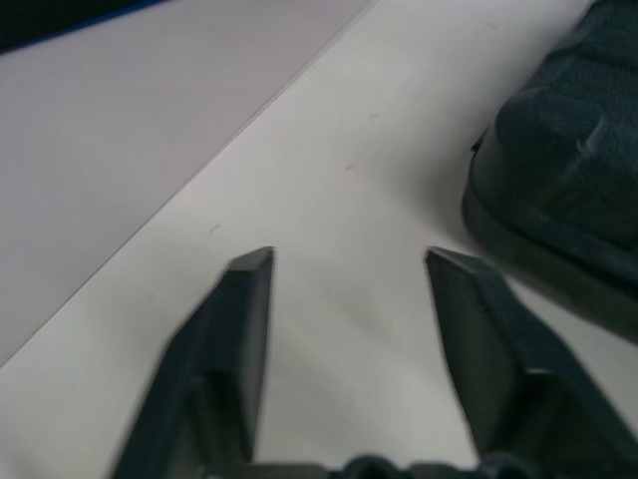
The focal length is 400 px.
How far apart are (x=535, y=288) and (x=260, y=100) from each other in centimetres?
16.7

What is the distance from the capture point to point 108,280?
0.174 m

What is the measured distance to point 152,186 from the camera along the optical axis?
0.197 meters

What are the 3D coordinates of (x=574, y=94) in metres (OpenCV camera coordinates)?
(0.091, -0.052, 0.139)

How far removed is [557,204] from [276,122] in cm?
13.9

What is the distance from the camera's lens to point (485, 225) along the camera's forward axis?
0.159 meters

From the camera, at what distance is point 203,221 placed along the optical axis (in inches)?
7.25

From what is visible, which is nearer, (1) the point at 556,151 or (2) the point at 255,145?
(1) the point at 556,151

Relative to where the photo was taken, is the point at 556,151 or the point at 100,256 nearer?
the point at 556,151

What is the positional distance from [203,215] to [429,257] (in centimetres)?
11.4

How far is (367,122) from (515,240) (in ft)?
0.318

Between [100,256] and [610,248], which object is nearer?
[610,248]

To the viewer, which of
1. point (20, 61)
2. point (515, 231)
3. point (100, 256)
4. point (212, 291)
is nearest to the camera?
point (212, 291)

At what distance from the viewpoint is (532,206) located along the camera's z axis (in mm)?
141

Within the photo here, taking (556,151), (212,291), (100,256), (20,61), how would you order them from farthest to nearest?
1. (20,61)
2. (100,256)
3. (556,151)
4. (212,291)

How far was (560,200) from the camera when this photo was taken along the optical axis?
0.134 metres

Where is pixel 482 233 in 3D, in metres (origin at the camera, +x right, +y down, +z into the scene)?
(0.068, -0.003, 0.162)

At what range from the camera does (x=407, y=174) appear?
0.187m

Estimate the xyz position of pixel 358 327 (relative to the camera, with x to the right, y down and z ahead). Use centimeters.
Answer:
(1.3, 3.0, 13.3)

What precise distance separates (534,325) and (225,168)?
164 millimetres

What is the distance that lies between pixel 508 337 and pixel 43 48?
0.323 meters

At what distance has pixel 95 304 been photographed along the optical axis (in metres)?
0.169

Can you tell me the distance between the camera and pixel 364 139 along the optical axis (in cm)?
20.0
